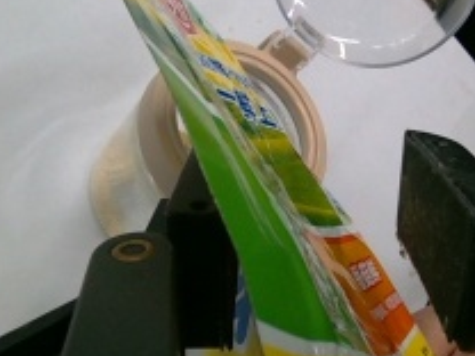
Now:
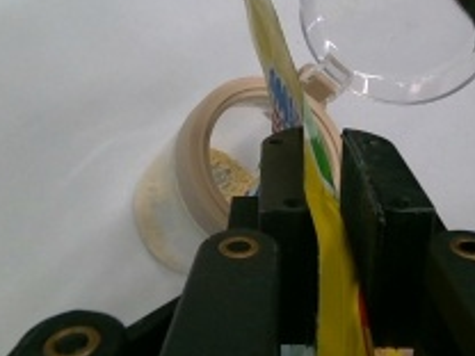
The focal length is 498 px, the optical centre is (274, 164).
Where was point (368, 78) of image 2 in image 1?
[342, 42]
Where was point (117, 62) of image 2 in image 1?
[67, 36]
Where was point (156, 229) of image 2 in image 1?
[115, 213]
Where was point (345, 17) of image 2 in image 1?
out of view
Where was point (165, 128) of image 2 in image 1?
[122, 107]
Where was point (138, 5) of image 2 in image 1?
out of view
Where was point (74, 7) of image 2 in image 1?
out of view
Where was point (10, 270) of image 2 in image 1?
out of view
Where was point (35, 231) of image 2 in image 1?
out of view
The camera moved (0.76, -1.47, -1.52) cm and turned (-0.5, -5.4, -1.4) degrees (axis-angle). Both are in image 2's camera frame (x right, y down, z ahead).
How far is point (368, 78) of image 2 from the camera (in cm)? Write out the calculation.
Match in image 1: (342, 42)
Lens distortion: small
With the camera's turn undone = (342, 42) rotated by (0.5, 5.4, 1.4) degrees = (394, 37)
Disparity in y = 37 - 78 = -41 px
Pixels from centre = 37 - 164 = -127 px
Depth = (focal length * move down - pixels from centre * move ahead) / disparity = (498 * (-1.47) - (-127) * (-1.52)) / (-41) = (-732.06 - 193.04) / (-41) = -925.1 / (-41) = 22.6 cm
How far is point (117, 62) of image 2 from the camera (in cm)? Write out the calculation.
Match in image 1: (67, 36)
Lens distortion: small
With the camera's turn undone = (67, 36) rotated by (0.5, 5.4, 1.4) degrees = (123, 31)
Disparity in y = 31 - 62 = -31 px
Pixels from centre = 31 - 164 = -133 px
Depth = (focal length * move down - pixels from centre * move ahead) / disparity = (498 * (-1.47) - (-133) * (-1.52)) / (-31) = (-732.06 - 202.16) / (-31) = -934.22 / (-31) = 30.1 cm
